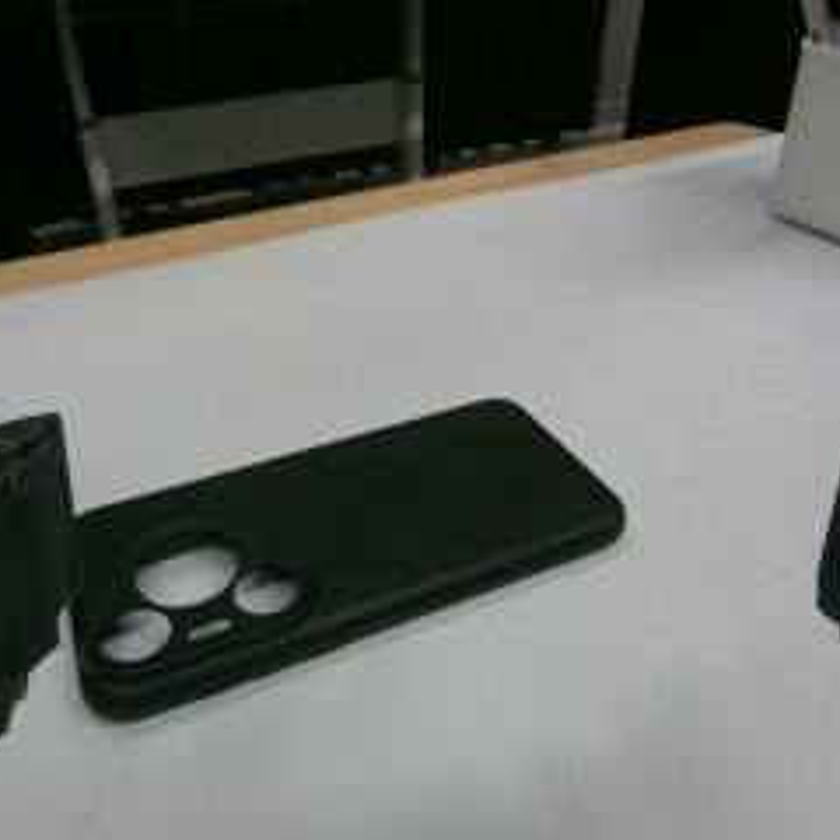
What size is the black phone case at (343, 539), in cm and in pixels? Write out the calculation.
True span ≈ 16.0 cm
Opposite edges: (73, 629), (575, 462)
Apparent span = sqrt((575 - 73)^2 + (629 - 462)^2) = 529 px
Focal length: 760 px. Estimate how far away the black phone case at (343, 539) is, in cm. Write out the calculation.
Distance from the camera = focal length * true span / apparent span = 760 * 16.0 / 529 = 23.0 cm
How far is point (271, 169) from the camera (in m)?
2.18
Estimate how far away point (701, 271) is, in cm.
39.5
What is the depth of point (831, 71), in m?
0.39
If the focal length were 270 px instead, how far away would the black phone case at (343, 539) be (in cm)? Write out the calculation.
Distance from the camera = focal length * true span / apparent span = 270 * 16.0 / 529 = 8.2 cm
